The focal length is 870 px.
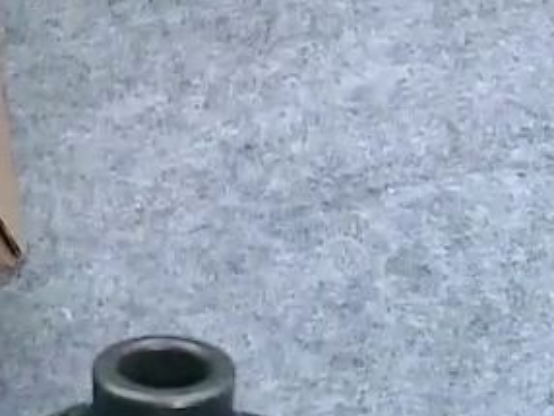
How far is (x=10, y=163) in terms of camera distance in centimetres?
22.0

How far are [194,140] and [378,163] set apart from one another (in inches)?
1.86

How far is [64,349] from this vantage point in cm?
20.0

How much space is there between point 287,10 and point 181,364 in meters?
0.14

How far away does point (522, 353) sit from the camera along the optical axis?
0.636 feet

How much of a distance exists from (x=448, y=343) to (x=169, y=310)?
2.54 inches

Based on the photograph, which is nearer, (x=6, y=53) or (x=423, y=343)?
(x=423, y=343)

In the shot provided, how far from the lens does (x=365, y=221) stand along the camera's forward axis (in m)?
0.21

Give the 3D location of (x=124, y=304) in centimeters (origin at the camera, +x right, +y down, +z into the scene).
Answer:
(-3.6, 2.3, 20.4)

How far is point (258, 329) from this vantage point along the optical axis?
20.0 centimetres

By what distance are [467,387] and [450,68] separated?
8.6 cm

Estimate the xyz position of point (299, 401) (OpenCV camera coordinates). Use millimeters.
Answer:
(5, 43, 191)

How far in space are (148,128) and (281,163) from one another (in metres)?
0.04

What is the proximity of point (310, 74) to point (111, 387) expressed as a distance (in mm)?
141

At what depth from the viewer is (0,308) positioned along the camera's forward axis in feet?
0.67

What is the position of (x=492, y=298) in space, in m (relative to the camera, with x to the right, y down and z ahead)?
(0.050, 0.021, 0.200)

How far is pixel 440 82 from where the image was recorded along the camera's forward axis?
23.0 cm

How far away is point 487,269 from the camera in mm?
204

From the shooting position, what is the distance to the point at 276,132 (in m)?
0.23
